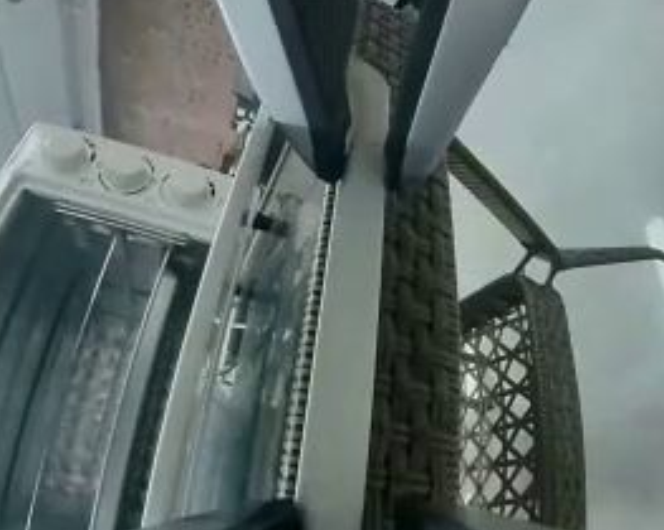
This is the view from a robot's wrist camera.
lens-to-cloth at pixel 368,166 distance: no cloth in this image
